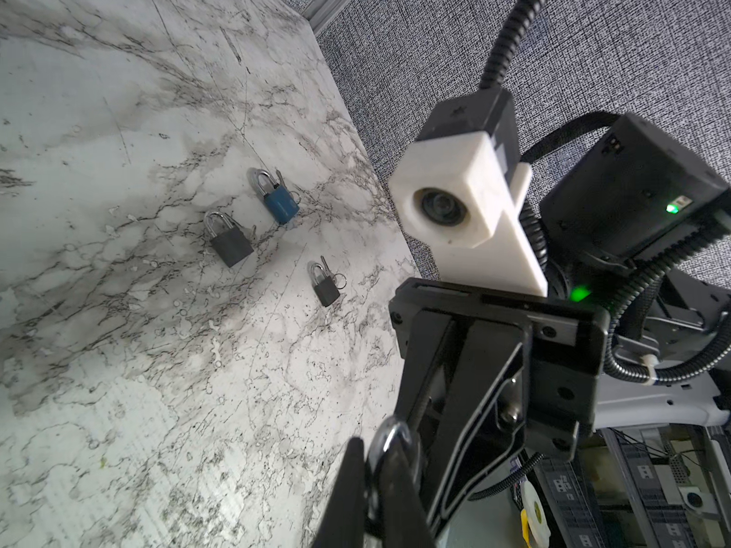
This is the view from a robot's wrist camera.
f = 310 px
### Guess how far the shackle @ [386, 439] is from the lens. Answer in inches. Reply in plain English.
Looks like 3.5 inches.

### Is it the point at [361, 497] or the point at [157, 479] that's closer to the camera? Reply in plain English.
Closer: the point at [361, 497]

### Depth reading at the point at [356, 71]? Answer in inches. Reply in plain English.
The point at [356, 71] sits about 27.7 inches away.

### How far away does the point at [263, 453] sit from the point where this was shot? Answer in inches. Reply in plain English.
That's 10.0 inches.

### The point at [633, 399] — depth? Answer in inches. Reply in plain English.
Around 13.9 inches.

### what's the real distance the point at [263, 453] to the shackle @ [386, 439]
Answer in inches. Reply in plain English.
Roughly 8.3 inches.

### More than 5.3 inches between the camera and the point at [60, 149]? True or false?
true

